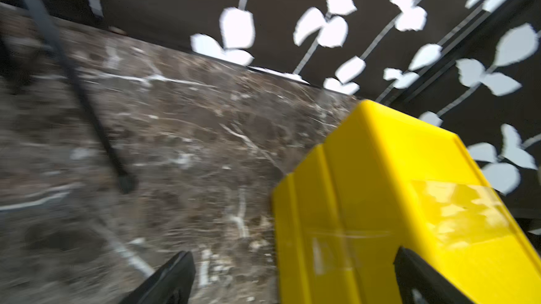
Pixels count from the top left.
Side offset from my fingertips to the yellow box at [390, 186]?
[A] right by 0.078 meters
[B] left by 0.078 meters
A
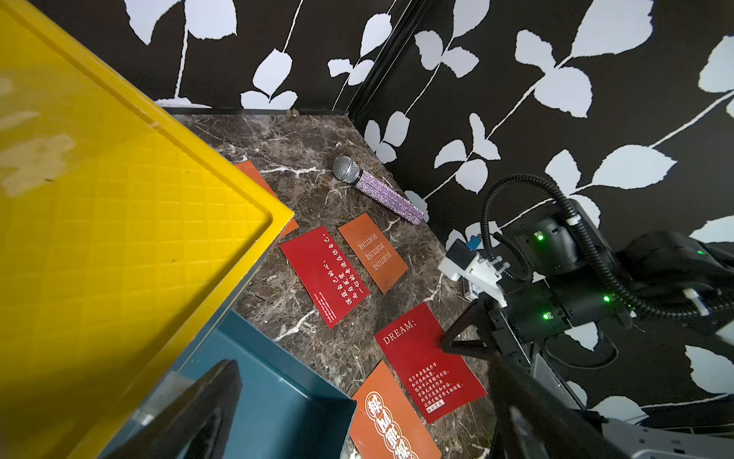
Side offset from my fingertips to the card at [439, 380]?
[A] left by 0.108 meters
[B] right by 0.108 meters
B
